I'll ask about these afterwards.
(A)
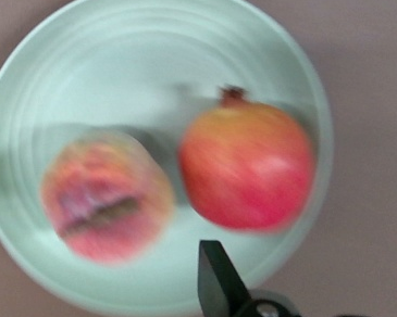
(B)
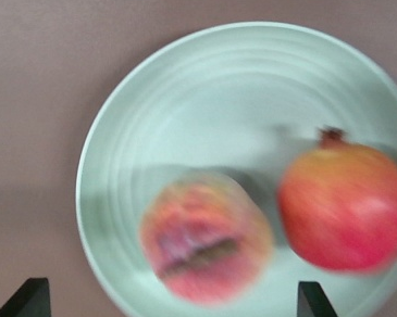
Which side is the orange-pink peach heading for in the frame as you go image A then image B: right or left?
right

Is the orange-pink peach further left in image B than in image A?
no

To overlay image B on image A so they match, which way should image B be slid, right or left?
left

